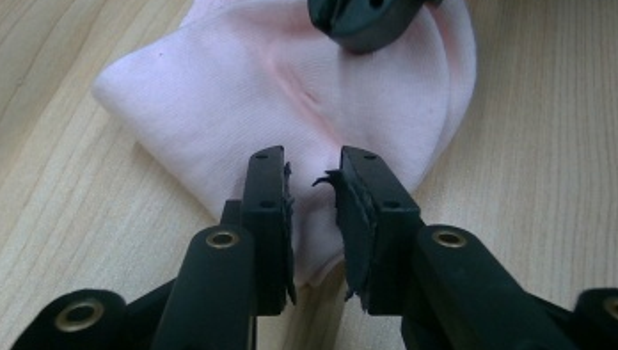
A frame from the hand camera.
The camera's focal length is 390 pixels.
* **camera depth of the spot at pixel x=235, y=347:** 4.7 centimeters.
* **viewer distance to the spot at pixel x=50, y=228:** 10.9 centimeters.
* **estimated depth of the spot at pixel x=432, y=116:** 10.4 centimeters.
* **sensor-to-spot at pixel x=43, y=272 distance:** 10.2 centimeters.
* **Euclidean the spot at pixel x=428, y=32–the spot at pixel x=23, y=109:** 13.4 centimeters.
* **the spot at pixel x=43, y=272 / the spot at pixel x=50, y=228 distance:** 1.3 centimeters.
